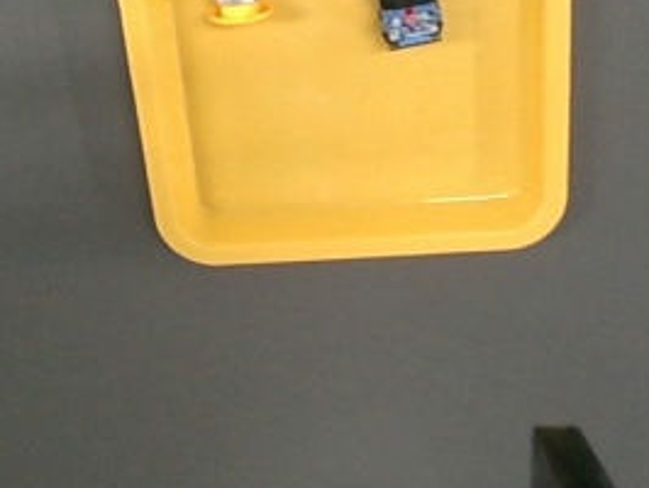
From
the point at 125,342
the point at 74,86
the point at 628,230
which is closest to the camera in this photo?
the point at 74,86

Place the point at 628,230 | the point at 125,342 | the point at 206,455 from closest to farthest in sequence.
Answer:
the point at 628,230 → the point at 125,342 → the point at 206,455

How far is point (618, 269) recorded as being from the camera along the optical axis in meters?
0.659

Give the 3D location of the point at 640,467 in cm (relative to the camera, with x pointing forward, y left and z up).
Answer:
(74.0, -23.7, -16.6)

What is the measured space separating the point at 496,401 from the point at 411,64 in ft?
0.880

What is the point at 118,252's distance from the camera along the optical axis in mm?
663

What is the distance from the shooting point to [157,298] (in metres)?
0.681

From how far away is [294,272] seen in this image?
0.666 metres

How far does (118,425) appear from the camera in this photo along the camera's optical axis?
2.414 feet

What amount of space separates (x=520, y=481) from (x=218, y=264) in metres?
0.291

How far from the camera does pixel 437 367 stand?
0.701 meters

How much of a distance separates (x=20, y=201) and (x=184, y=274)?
124mm

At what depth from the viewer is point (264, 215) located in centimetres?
64.2

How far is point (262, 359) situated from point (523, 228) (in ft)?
0.707

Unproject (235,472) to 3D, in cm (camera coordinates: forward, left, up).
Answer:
(75.3, 6.9, -17.4)

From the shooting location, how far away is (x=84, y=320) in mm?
691

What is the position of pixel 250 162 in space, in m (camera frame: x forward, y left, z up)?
(0.626, 0.050, 0.055)

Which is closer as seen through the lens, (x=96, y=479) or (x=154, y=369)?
(x=154, y=369)

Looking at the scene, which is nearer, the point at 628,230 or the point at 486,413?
the point at 628,230

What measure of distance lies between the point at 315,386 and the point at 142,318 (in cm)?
13.7

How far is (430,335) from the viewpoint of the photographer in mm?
689

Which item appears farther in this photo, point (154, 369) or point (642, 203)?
point (154, 369)

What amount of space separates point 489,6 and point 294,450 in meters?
0.368
